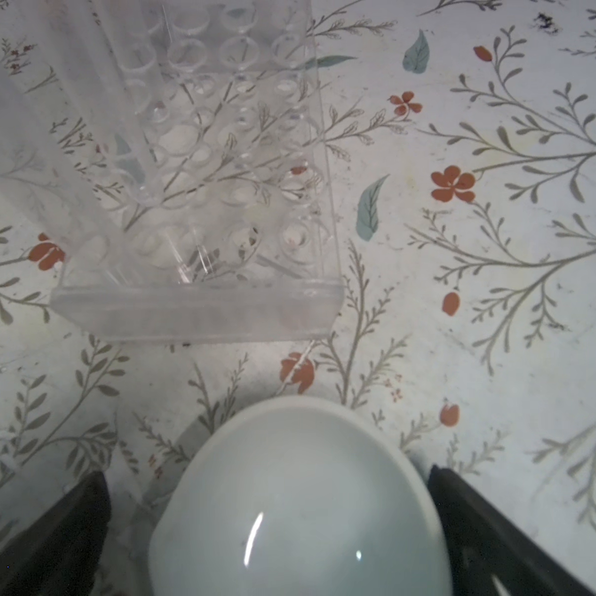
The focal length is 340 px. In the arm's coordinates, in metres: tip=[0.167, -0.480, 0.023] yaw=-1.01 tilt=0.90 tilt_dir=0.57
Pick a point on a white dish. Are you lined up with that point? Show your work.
White dish: pixel (333, 530)
Going straight down, the gripper lands at: (266, 490)
Error right in the image ≈ 0.018 m
Error up in the image ≈ -0.009 m
Image right, in the arm's axes = (cos(yaw), sin(yaw)) = (cos(-1.01), sin(-1.01)) = (0.532, -0.847)
Image up, in the arm's axes = (-sin(yaw), cos(yaw)) = (0.847, 0.532)
Move = error right × image right + error up × image up = 0.018 × (0.532, -0.847) + (-0.009) × (0.847, 0.532) = (0.002, -0.020) m
Goal = tip + move = (0.167, -0.480) + (0.002, -0.020) = (0.169, -0.500) m
Distance to move = √(0.002² + (-0.020)²) = 0.02010 m
Lined up (within 0.02 m)? 0.02010 ≥ 0.02, so no
